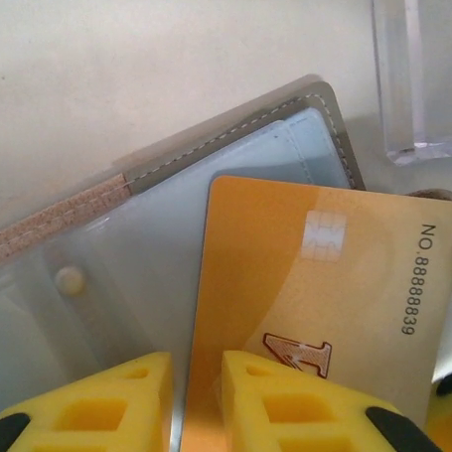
> To increase the gap between the orange card at [309, 286] and the small snap button at [72, 279] by moving only the orange card at [309, 286], do I sweep it right or left in the image?
right
> Which way do you tap the small snap button at [72, 279], right or left in this view, to close the gap between it and the orange card at [309, 286]?
right
> Pushing it toward the image centre, which direction does the open card holder at [121, 256] go: left or right?
right
